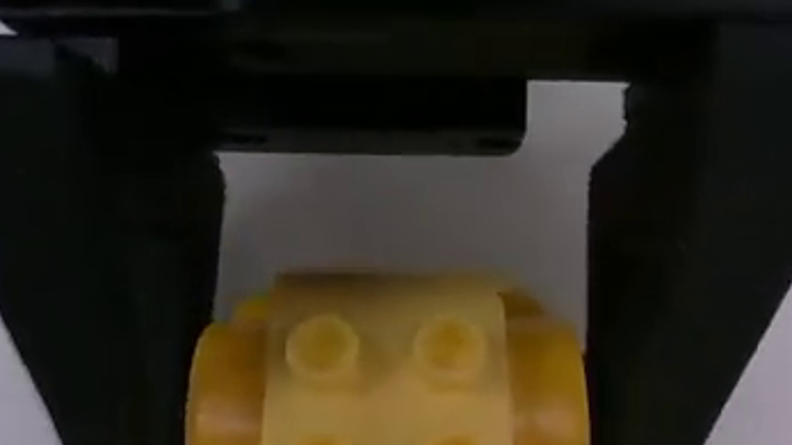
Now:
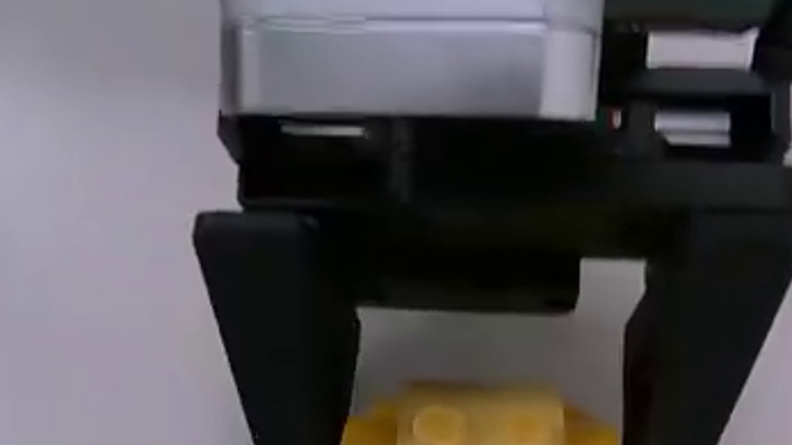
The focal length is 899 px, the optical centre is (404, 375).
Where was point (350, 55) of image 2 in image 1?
out of view
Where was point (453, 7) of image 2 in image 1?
out of view
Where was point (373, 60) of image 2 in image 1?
out of view
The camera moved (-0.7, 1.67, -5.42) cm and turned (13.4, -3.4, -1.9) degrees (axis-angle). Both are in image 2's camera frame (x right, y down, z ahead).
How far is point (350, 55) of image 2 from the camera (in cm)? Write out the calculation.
Same point in image 1: out of view, so can't triangulate
Estimated depth ≈ 9.6 cm
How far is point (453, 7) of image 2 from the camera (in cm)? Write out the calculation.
Same point in image 1: out of view, so can't triangulate
Estimated depth ≈ 9.3 cm
